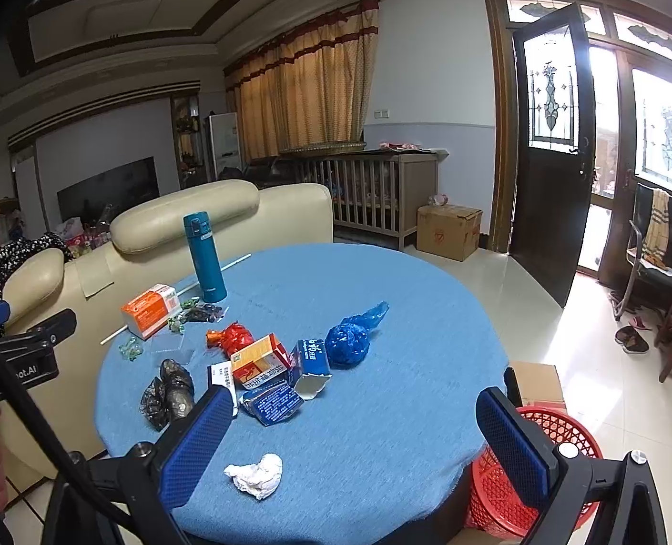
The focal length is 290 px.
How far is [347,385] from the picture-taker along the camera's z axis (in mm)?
426

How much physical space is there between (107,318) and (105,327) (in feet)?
0.11

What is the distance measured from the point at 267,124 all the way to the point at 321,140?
43.12 inches

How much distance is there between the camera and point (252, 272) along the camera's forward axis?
2.762 feet

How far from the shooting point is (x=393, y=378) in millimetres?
429

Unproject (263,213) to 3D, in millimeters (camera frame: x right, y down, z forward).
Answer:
(-266, -220, 1044)

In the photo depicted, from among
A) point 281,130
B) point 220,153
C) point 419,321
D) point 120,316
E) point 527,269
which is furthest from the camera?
point 220,153

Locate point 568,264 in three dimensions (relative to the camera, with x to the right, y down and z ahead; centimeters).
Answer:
(152.9, -9.1, 148.4)

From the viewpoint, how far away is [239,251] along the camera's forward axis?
3.302ft

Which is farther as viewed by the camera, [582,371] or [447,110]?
[447,110]

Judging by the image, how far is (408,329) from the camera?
0.54 metres

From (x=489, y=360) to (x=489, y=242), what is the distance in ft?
7.76

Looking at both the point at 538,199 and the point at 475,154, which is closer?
the point at 538,199

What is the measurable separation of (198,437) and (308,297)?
0.61 metres

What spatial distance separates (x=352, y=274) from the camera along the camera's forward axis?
77.7 centimetres

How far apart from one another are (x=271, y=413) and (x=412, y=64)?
3070 millimetres

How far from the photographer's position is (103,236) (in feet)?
8.50

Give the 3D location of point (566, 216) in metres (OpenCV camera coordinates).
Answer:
(1.514, -0.415, 1.470)

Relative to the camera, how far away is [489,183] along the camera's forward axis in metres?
2.27

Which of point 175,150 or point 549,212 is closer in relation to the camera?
point 549,212

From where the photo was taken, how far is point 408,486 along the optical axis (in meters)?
0.26

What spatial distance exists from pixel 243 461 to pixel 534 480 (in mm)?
364

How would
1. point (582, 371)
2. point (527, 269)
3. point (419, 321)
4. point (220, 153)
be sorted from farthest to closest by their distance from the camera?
1. point (220, 153)
2. point (527, 269)
3. point (582, 371)
4. point (419, 321)
